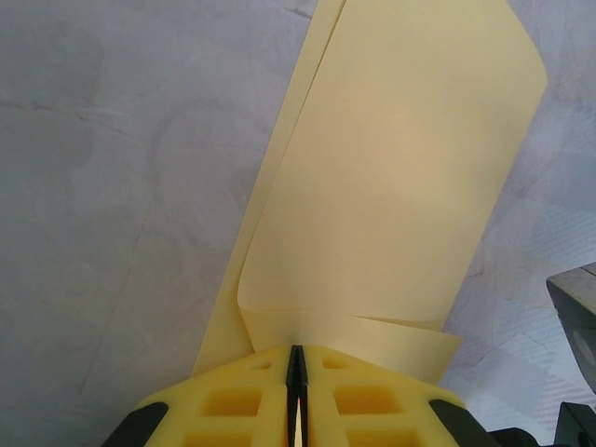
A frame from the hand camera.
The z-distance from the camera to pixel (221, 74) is 0.063 meters.
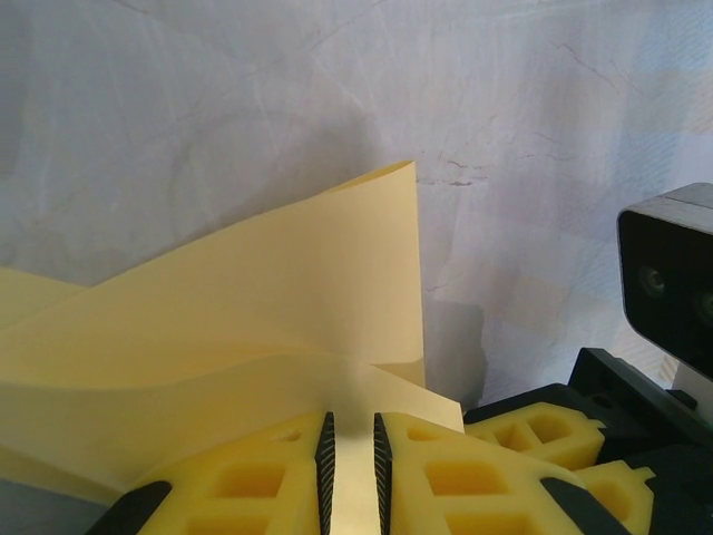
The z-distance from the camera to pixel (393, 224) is 0.094 meters.
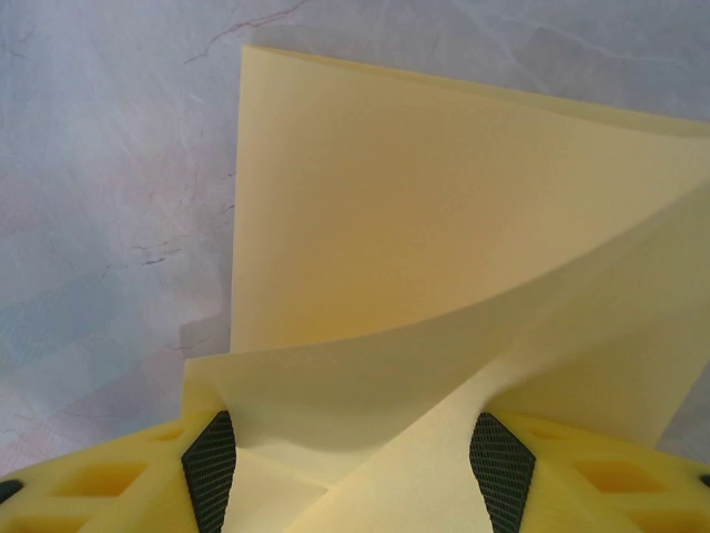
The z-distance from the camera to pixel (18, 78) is 0.121 meters.
